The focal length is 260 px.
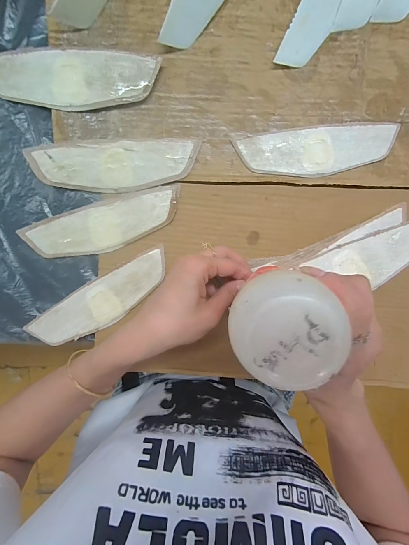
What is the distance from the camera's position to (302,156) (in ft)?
0.940

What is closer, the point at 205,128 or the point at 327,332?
the point at 327,332

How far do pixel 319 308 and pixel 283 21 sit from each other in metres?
0.309

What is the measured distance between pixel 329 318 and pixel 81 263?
0.854 ft

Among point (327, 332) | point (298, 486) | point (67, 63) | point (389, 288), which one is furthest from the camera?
point (389, 288)

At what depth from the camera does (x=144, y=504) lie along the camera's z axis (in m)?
0.184

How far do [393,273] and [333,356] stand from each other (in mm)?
175

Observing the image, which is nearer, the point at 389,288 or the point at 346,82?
the point at 346,82

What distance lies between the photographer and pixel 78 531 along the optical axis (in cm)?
16.3

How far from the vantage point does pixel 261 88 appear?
11.03 inches

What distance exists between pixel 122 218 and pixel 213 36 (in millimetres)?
208

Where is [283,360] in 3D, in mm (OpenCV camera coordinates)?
(43, 47, 142)

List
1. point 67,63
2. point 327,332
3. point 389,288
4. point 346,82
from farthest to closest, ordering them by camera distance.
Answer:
point 389,288 > point 346,82 > point 67,63 > point 327,332

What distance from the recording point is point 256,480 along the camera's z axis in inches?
7.95

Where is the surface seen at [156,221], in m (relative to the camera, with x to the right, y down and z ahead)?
(-0.053, -0.056, 0.289)

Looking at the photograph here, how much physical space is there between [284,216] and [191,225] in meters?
0.106

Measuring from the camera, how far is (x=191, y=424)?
0.795 ft

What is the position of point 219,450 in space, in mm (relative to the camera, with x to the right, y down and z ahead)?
(13, 149, 222)

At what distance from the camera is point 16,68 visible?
0.843 feet

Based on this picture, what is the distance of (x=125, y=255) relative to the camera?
0.295 meters

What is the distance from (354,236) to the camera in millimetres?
258

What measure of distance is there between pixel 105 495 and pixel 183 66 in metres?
0.379

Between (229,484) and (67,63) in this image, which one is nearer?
(229,484)
